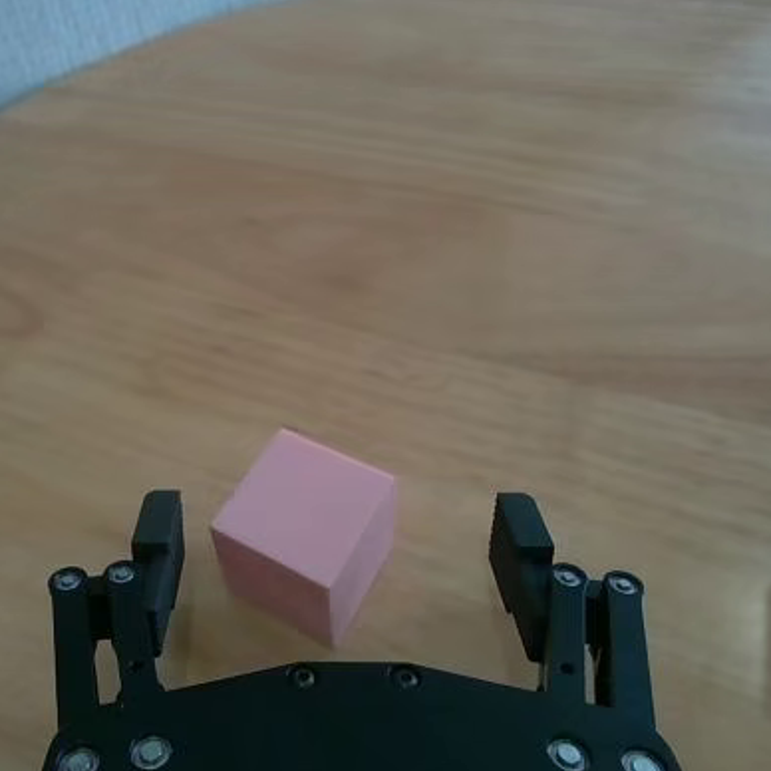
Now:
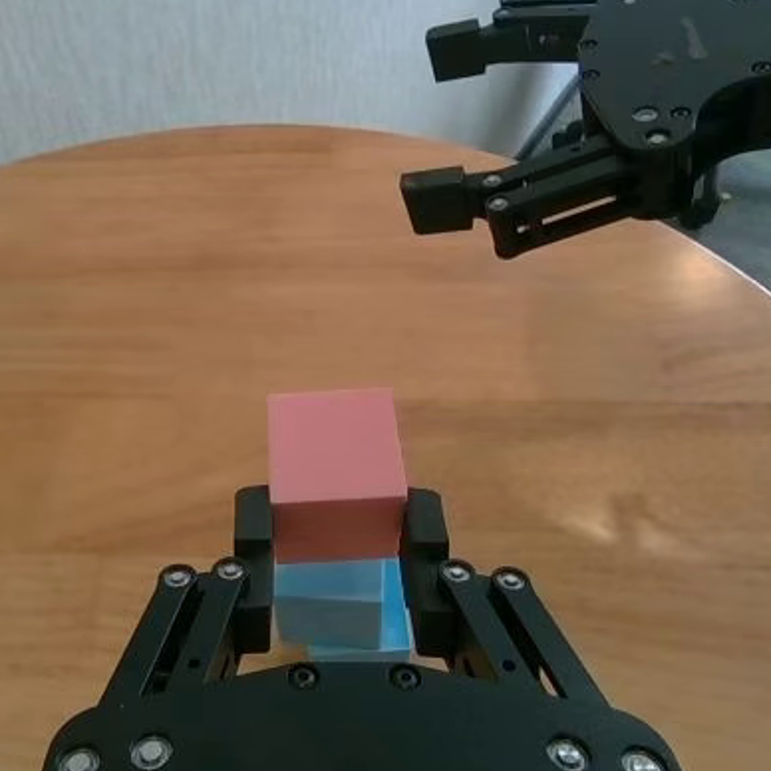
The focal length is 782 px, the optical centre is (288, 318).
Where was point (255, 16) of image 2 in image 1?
out of view
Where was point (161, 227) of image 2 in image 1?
[605, 58]
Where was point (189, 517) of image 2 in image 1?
[688, 366]
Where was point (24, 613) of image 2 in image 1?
[477, 422]
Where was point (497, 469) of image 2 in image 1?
out of view
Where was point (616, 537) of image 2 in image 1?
out of view
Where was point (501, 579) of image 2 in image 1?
on the gripper
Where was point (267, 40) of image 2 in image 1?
out of view
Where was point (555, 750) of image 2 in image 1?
on the gripper
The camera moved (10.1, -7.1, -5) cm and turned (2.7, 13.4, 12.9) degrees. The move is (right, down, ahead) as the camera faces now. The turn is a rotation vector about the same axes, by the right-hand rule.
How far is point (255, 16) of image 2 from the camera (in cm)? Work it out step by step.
Same point in image 1: out of view, so can't triangulate
Depth by eye ≈ 74.6 cm
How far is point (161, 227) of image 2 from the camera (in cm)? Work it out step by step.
Same point in image 1: (605, 58)
Lens distortion: small
With the camera's turn undone = (605, 58) rotated by (-2.7, -13.4, -12.9) degrees = (349, 71)
Shift in x = 349 − 161 = 188 px
Pixels from centre = 349 − 288 = 61 px
Depth = (focal length × move right − pixels from centre × move ahead) / shift = (782 × 10.1 − 61 × (-5)) / 188 = (7898.2 − (-305)) / 188 = 8203.2 / 188 = 43.6 cm
